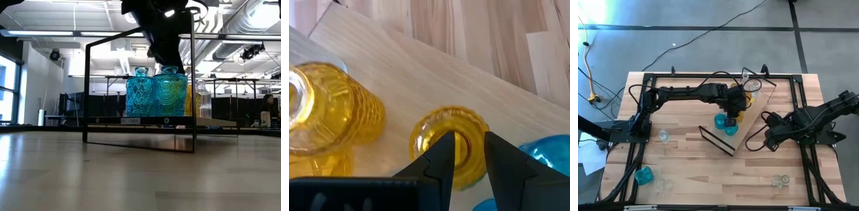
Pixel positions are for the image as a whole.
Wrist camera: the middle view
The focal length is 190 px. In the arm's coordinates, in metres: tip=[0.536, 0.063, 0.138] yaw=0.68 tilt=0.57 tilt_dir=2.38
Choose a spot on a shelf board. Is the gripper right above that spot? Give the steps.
Shelf board: at (459, 82)
Going straight down, the gripper lands at: (471, 144)
Gap right in the image ≈ -0.013 m
Gap up in the image ≈ 0.070 m
Image right, in the arm's axes = (cos(yaw), sin(yaw)) = (cos(0.68), sin(0.68)) = (0.778, 0.629)
Image up, in the arm's axes = (-sin(yaw), cos(yaw)) = (-0.629, 0.778)
Move = gap right · image right + gap up · image up = -0.013 · (0.778, 0.629) + 0.070 · (-0.629, 0.778) = (-0.054, 0.046) m
New position = tip + move = (0.536, 0.063) + (-0.054, 0.046) = (0.482, 0.109) m
Distance to move = √((-0.054)² + 0.046²) = 0.071 m
Lined up (within 0.02 m)? 0.071 ≥ 0.02, so no
